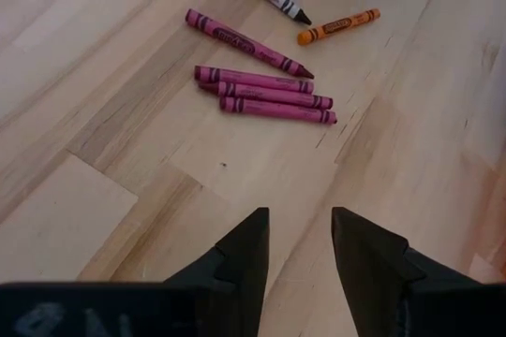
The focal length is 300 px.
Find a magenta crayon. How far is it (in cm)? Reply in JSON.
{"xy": [232, 104], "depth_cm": 18.9}
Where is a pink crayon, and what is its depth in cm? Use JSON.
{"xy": [210, 75], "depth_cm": 18.7}
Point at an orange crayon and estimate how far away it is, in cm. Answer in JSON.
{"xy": [318, 33], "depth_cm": 22.1}
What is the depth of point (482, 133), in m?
0.275
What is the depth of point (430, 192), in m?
0.240
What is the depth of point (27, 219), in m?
0.147
